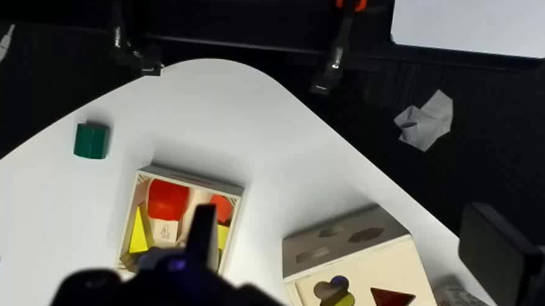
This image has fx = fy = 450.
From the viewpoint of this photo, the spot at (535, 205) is 1.49m away.
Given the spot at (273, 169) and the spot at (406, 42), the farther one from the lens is the spot at (273, 169).
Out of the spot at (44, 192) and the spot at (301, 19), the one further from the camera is the spot at (44, 192).
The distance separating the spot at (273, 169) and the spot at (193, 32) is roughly 0.20m.
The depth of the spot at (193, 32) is 0.52m.
